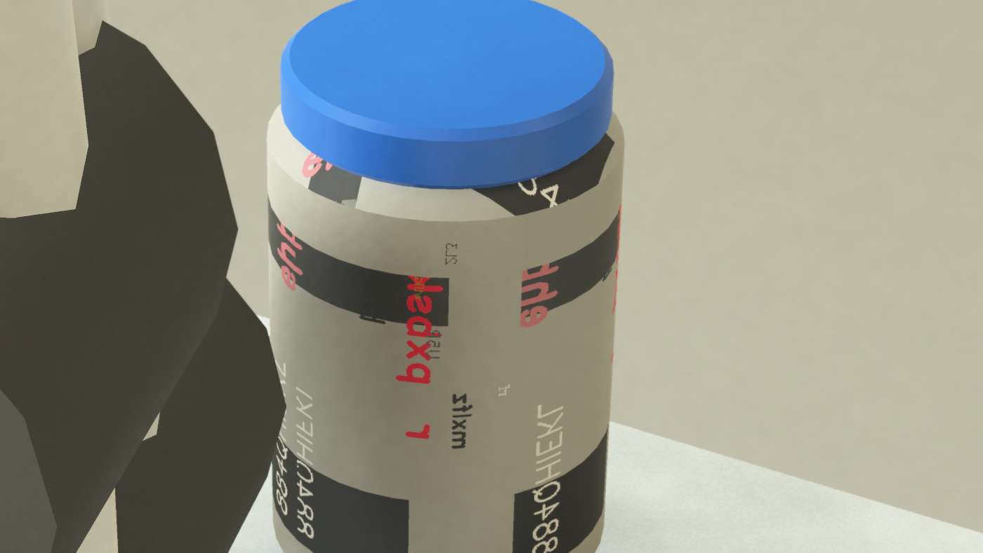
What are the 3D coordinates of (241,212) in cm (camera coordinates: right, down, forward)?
(-22.0, -5.6, 260.9)

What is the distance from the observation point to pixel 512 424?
0.676 m

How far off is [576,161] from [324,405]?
82mm

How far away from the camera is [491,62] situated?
66.7cm

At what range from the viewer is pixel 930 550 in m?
0.737

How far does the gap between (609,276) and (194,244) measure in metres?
0.195

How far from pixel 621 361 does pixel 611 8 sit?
26.37 inches

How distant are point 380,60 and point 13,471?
0.242m

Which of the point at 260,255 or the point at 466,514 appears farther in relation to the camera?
the point at 260,255

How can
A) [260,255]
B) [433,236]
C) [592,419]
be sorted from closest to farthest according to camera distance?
[433,236], [592,419], [260,255]

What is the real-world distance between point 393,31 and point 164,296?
201mm

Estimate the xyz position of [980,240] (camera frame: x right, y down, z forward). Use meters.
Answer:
(0.429, -0.032, 2.600)

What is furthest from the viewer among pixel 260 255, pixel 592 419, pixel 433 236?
pixel 260 255

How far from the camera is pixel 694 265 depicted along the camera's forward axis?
100.37 inches

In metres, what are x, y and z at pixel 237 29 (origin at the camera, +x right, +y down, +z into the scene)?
(-0.251, -0.244, 2.926)

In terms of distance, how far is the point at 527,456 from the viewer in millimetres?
682

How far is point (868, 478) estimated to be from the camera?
2.276 m

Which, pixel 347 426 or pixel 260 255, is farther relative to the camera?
pixel 260 255

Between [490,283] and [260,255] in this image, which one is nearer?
[490,283]

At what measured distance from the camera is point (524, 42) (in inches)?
26.62

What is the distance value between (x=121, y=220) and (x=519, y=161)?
17.8 cm

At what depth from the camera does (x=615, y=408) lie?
2.352 metres

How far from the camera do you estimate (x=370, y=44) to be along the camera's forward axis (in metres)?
0.673
